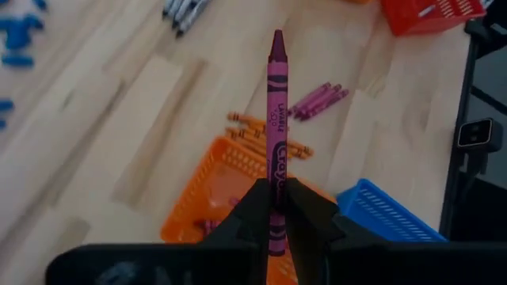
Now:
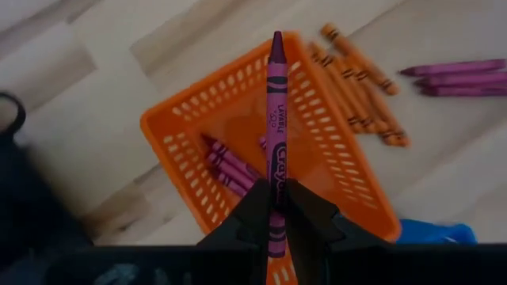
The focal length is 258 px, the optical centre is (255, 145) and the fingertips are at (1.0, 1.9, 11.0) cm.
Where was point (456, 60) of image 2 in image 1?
[307, 93]
